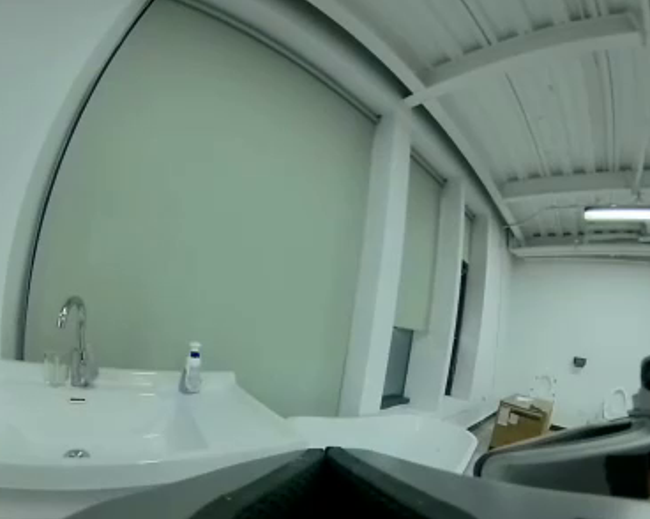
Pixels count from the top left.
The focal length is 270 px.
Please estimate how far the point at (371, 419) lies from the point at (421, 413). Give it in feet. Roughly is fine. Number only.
3
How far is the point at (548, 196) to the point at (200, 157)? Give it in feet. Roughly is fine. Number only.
10
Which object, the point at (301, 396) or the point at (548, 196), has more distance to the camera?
point at (548, 196)
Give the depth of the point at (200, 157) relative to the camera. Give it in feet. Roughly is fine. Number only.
3
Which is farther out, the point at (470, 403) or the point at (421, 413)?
point at (470, 403)
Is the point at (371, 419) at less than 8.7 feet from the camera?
yep
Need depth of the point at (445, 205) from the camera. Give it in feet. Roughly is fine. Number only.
8
